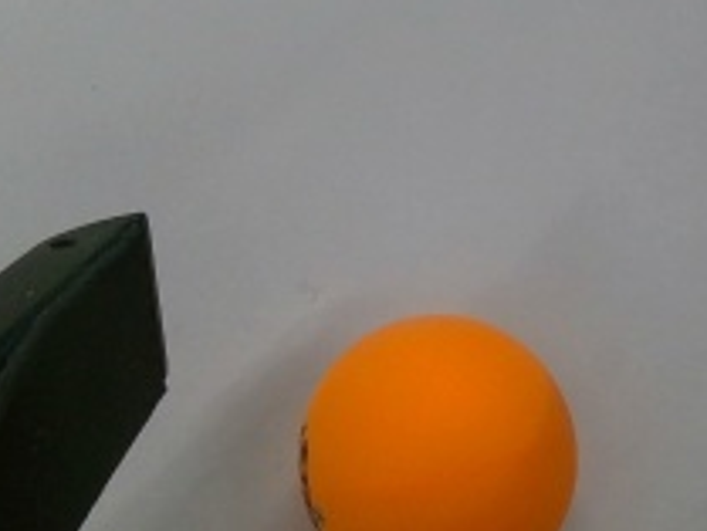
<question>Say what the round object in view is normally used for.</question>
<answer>It looks like a table tennis ball, which is hit back and forth with paddles in a game.</answer>
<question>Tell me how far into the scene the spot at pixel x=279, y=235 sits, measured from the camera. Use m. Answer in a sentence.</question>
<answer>The spot at pixel x=279, y=235 sits about 0.151 m away.</answer>
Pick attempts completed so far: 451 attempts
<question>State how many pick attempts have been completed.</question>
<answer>451 attempts</answer>
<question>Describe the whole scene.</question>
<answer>An orange ball with some dark printing on its left side rests on a plain, pale grey-white surface, partly cut off by the bottom of the photo. A dark, angular piece, probably a gripper finger, comes in from the left edge. Soft shadows fall on the surface around the ball.</answer>
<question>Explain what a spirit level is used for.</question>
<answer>A spirit level is used to check whether a surface is perfectly horizontal or vertical.</answer>
